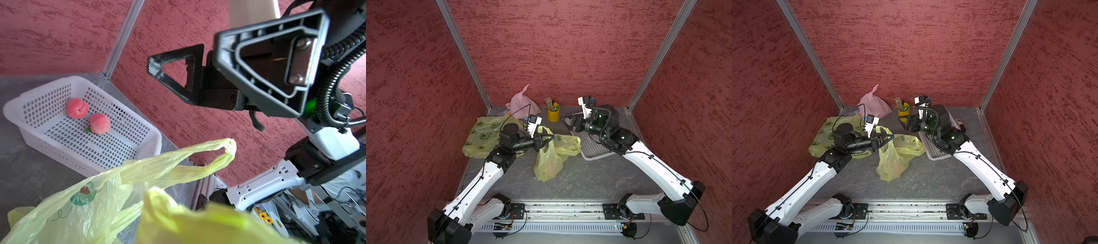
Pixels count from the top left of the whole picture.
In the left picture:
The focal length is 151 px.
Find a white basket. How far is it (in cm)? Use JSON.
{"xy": [12, 106], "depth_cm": 30.5}
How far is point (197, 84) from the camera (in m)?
0.182
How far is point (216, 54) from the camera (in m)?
0.077
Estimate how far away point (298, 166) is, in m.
0.385
